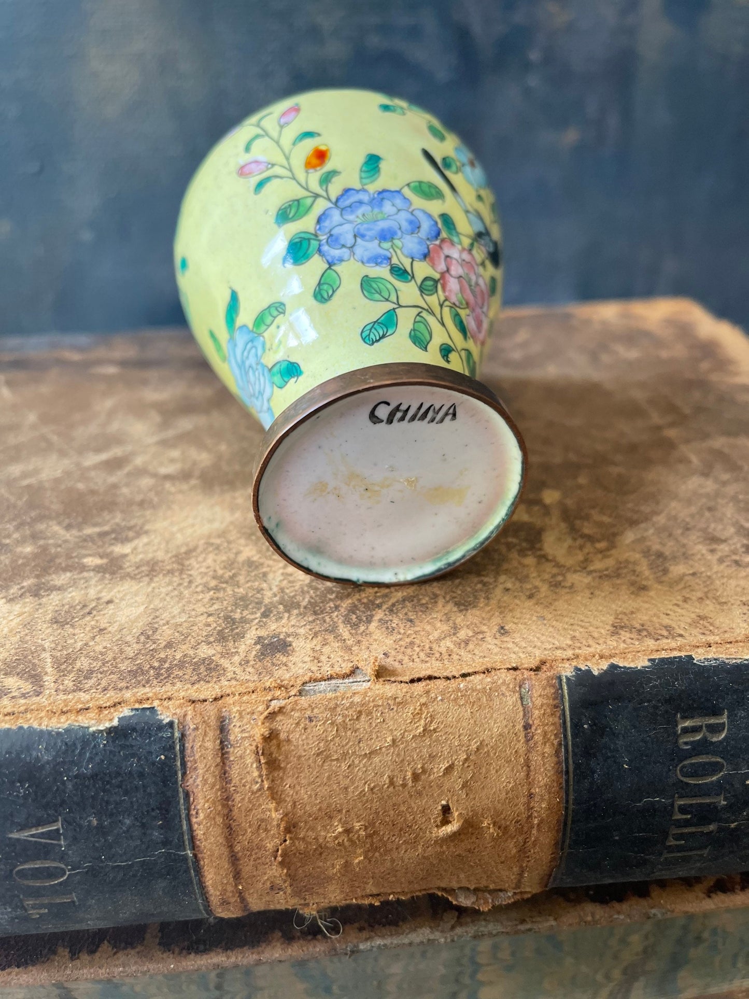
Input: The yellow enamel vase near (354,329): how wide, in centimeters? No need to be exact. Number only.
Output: 5
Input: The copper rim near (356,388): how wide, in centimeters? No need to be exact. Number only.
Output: 4
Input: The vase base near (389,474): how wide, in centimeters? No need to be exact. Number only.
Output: 5
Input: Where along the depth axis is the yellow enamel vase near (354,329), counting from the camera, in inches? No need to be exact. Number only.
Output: 8
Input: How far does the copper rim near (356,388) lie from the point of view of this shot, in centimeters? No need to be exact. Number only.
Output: 18
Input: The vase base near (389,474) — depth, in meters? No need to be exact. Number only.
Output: 0.20
